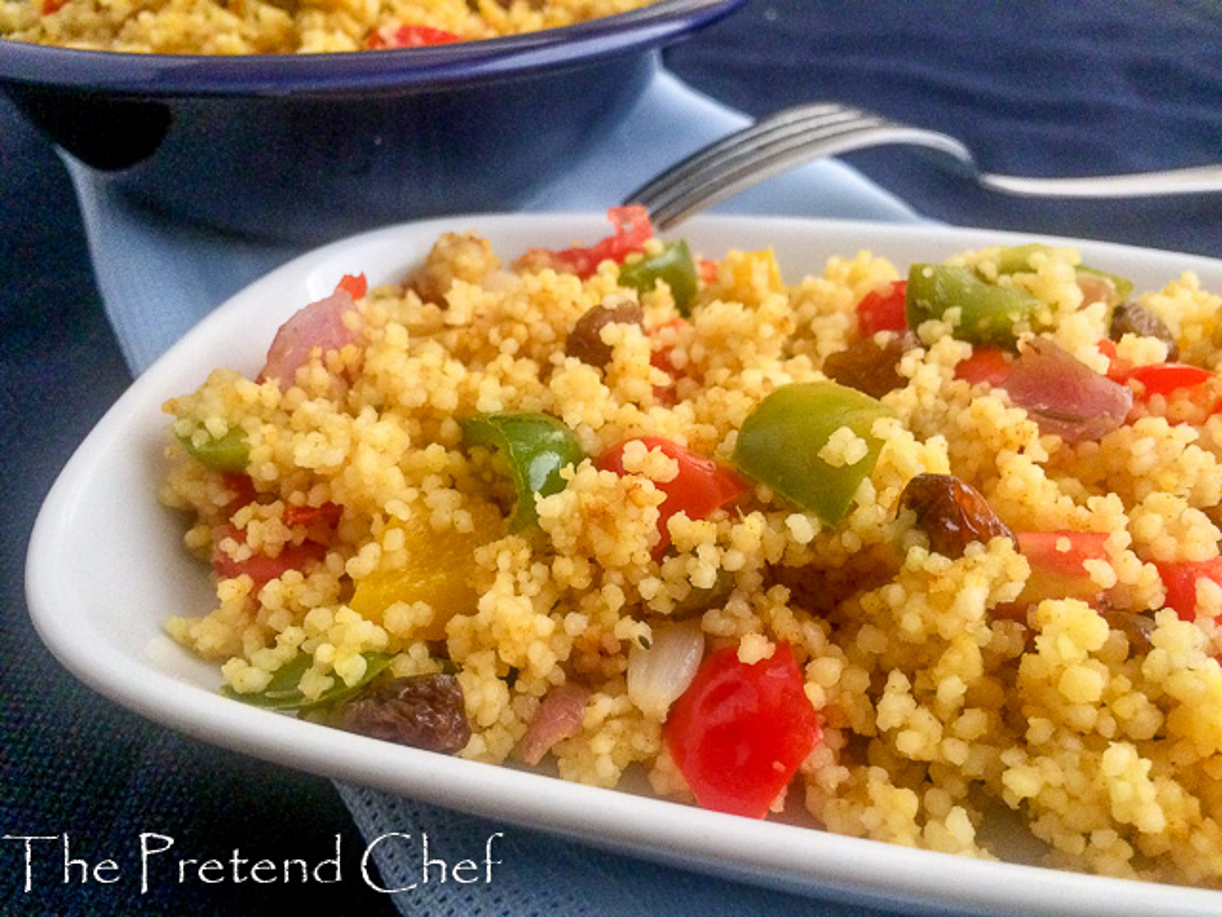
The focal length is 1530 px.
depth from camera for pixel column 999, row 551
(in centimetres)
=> Maybe 16.8 cm.
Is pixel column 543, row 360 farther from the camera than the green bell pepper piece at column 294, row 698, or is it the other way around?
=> Pixel column 543, row 360 is more distant.
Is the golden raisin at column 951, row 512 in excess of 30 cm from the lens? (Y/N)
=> N
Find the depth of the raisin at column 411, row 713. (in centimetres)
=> 16.6 cm.
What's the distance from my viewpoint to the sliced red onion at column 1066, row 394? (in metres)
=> Somewhere near 0.189 m.
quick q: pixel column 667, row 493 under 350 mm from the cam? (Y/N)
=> Y
